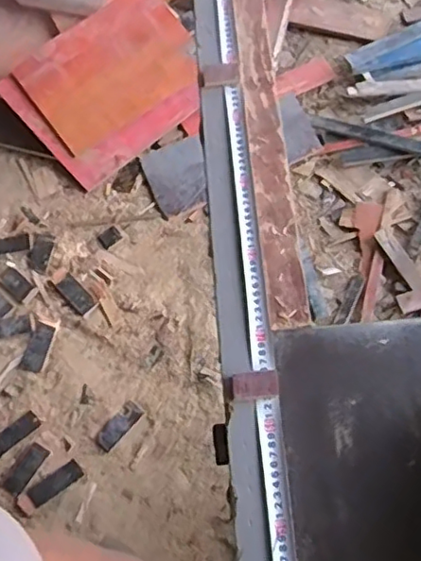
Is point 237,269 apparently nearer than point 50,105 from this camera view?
Yes

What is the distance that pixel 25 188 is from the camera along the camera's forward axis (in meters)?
1.671

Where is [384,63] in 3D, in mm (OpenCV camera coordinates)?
(478, -593, 1659)

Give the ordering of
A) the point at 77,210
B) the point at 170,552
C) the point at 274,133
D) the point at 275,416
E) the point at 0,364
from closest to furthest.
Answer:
the point at 275,416 < the point at 274,133 < the point at 170,552 < the point at 0,364 < the point at 77,210

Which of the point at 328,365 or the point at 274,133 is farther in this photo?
the point at 274,133

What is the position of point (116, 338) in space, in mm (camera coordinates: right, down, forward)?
(-225, 144, 1500)

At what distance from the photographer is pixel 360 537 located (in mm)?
609

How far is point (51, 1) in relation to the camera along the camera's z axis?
1759 millimetres

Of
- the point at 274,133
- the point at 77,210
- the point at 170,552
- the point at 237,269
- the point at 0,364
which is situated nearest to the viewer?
the point at 237,269

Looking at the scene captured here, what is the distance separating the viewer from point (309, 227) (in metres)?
1.528

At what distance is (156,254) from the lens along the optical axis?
1.572m

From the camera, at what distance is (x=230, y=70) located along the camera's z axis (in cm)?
80.8

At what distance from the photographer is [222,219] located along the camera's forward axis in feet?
2.375

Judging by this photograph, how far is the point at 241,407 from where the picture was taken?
61.8 centimetres

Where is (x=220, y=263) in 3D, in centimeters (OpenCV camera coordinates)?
(1.3, -1.8, 70.2)

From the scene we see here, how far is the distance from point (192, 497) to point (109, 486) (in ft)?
0.617

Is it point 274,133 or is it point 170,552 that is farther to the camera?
point 170,552

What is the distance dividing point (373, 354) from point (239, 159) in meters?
0.288

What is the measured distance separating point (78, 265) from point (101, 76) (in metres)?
0.532

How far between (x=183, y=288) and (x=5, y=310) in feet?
1.431

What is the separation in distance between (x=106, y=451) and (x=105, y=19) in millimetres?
1141

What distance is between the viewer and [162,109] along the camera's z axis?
167.9 cm

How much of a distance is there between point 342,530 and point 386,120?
122.4cm
